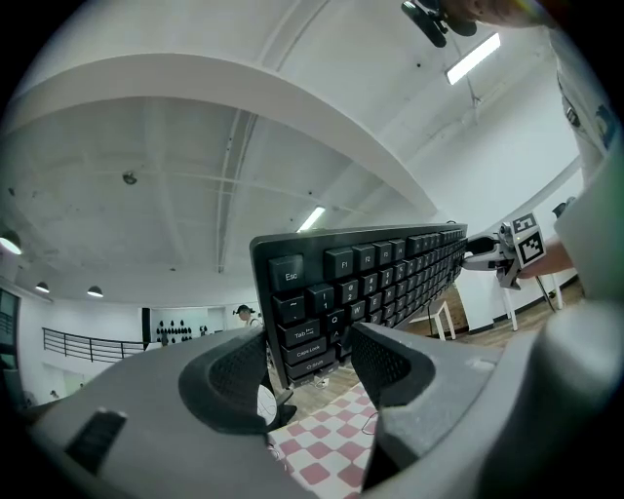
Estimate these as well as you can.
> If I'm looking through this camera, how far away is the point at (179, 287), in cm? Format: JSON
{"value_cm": 449.0}
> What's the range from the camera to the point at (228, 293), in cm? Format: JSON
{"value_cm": 538.4}
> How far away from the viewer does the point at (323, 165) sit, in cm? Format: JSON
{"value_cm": 233.5}
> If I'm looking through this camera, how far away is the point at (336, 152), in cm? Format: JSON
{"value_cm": 212.7}
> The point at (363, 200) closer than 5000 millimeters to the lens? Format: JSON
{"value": true}
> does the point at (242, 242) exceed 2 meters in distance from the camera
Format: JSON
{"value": true}
